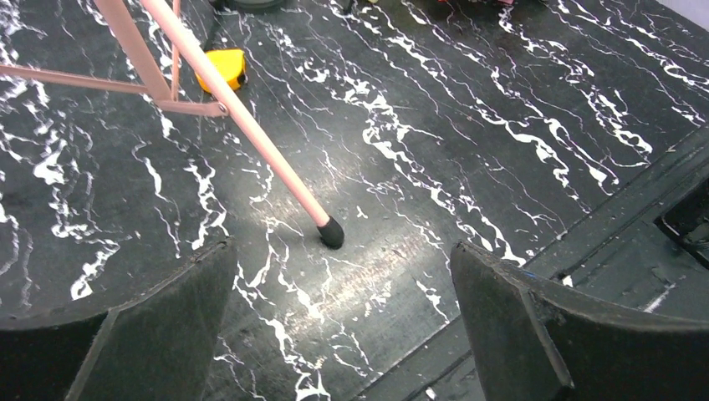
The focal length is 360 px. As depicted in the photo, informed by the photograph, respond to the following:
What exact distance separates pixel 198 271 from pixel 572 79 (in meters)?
0.524

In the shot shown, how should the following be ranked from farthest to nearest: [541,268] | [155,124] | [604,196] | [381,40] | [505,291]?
[381,40] → [155,124] → [604,196] → [541,268] → [505,291]

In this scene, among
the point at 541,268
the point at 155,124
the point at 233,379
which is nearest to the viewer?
the point at 233,379

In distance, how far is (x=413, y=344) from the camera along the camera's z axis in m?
0.310

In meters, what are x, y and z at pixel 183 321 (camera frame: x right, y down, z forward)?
(-0.047, 0.034, 0.103)

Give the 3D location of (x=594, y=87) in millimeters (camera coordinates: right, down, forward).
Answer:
(318, -151, 462)

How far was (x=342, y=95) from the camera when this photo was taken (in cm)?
44.2

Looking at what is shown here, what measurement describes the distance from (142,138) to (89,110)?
83 millimetres

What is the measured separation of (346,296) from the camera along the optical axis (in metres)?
0.327

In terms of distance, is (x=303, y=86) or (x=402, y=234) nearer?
(x=402, y=234)

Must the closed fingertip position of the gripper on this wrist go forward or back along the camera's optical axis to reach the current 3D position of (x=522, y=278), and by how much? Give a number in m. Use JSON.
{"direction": "back", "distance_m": 0.050}

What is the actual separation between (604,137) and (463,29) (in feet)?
0.770

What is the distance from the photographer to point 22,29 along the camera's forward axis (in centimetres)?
48.1

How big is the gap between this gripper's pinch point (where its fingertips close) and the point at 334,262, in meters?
0.196

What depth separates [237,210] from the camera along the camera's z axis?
0.364 metres

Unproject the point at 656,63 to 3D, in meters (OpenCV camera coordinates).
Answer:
(0.420, -0.191, 0.486)

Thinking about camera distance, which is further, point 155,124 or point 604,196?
point 155,124

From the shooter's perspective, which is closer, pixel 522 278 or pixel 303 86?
pixel 522 278

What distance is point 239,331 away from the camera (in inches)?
12.20

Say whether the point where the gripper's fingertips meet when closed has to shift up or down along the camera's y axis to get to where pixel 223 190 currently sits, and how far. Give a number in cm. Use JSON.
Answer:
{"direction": "up", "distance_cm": 3.1}

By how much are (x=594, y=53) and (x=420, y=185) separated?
340mm

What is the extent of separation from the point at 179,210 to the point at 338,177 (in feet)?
0.540

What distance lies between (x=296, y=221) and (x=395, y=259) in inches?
4.10

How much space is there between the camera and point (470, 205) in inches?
14.77

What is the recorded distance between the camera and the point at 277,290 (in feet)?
1.075

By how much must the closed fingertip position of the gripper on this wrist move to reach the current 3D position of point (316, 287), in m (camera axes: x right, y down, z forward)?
(-0.026, 0.059, 0.180)

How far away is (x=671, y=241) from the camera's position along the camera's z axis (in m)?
0.365
